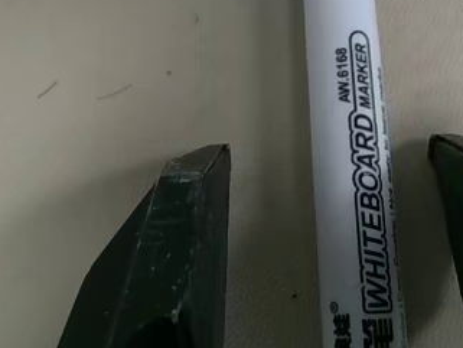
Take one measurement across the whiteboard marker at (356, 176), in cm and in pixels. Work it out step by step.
Real size: about 1.3 cm
Opposite edges: (314, 179), (391, 174)
Size in pixels = sqrt((391 - 314)^2 + (179 - 174)^2) = 77 px
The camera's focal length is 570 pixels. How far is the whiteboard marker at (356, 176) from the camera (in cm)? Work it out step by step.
Distance = focal length * real size / size in pixels = 570 * 1.3 / 77 = 9.6 cm
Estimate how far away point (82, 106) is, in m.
0.120
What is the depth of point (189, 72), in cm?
12.0
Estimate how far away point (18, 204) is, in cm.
11.5
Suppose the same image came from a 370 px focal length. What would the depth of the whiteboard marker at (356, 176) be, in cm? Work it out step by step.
Distance = focal length * real size / size in pixels = 370 * 1.3 / 77 = 6.2 cm
